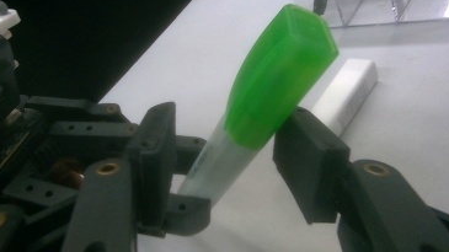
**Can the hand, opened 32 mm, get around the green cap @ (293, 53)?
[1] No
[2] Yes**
2

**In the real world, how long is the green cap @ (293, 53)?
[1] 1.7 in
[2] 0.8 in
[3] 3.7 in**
1

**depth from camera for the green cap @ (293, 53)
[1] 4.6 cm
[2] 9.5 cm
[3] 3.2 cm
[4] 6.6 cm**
4

